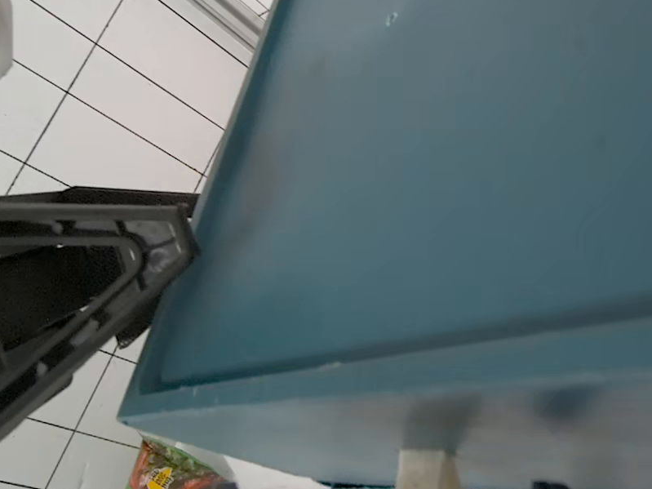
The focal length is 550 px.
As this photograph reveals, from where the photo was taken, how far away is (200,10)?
666 millimetres

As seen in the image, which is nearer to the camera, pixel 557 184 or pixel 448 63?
pixel 557 184

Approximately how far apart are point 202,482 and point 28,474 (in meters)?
0.224

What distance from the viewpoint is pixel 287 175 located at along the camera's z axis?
0.538ft

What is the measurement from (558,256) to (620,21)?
39 mm

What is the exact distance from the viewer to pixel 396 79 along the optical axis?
5.23 inches

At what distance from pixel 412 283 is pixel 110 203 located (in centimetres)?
11.3

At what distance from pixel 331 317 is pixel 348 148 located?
45 millimetres

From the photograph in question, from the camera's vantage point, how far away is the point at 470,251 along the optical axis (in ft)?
0.290

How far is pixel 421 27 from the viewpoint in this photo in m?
0.133

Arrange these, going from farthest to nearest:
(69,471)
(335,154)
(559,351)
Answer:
1. (69,471)
2. (335,154)
3. (559,351)

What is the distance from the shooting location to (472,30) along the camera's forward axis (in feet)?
0.376

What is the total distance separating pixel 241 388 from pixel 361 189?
0.047 metres

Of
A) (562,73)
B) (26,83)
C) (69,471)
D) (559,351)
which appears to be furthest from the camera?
(69,471)

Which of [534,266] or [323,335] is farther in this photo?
[323,335]

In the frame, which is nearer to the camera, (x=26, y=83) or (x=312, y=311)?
(x=312, y=311)

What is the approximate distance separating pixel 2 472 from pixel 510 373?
2.259 feet

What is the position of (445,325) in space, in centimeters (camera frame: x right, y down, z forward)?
(1.9, 1.2, 8.7)

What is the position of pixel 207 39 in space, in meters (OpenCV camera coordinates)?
(-0.142, -0.236, 0.677)

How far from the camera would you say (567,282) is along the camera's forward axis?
71 millimetres

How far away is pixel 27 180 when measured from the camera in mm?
605

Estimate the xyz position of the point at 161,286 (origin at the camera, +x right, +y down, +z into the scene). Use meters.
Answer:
(-0.048, 0.011, 0.170)

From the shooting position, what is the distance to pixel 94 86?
0.624 metres
